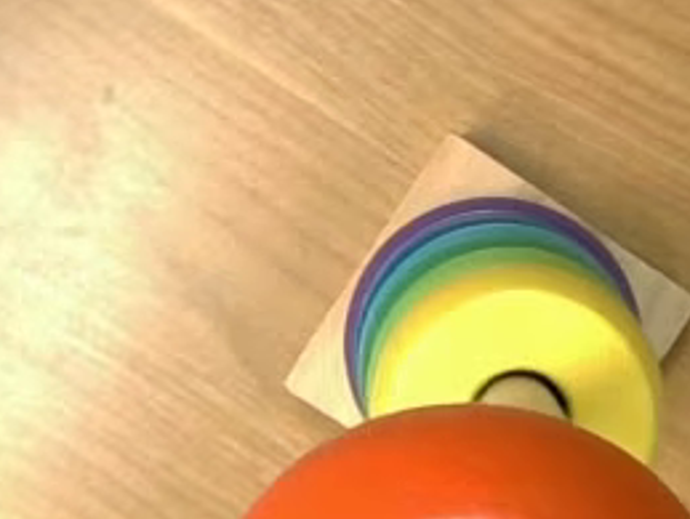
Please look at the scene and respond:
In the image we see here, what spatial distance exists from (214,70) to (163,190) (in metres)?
0.04

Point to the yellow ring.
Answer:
(494, 328)

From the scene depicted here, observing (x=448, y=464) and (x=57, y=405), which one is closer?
(x=448, y=464)

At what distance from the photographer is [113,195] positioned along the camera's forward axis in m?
0.31

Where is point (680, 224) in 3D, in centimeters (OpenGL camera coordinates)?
(9.7, 1.0, -29.3)

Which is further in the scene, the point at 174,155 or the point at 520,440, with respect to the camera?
the point at 174,155

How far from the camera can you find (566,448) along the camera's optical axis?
81 millimetres

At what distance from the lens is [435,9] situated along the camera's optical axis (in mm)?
298

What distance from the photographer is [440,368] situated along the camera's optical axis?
18.0 centimetres

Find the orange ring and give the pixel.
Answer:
[467, 493]

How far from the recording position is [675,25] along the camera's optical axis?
0.954ft

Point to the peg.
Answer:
[523,395]

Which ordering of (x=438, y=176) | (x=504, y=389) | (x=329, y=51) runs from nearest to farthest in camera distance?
1. (x=504, y=389)
2. (x=438, y=176)
3. (x=329, y=51)

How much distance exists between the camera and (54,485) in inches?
12.49

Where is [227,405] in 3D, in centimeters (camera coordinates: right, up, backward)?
(-3.4, -4.4, -31.0)

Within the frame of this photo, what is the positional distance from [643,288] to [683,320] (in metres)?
0.01

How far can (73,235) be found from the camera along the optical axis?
12.32 inches

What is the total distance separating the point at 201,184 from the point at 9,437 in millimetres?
96

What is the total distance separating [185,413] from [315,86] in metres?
0.10

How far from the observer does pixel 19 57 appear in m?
0.31
